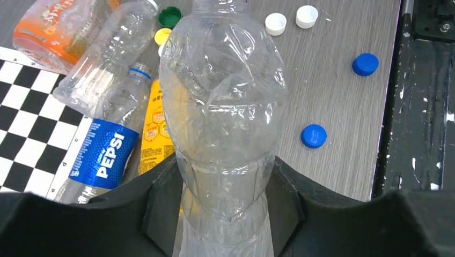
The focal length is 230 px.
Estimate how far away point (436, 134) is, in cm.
28.8
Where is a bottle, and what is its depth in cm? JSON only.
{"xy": [117, 124], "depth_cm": 28.0}
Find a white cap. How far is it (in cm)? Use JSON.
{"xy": [307, 15], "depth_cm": 34.5}
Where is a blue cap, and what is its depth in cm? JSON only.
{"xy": [365, 63], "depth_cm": 31.3}
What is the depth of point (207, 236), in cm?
11.3
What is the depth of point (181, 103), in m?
0.094
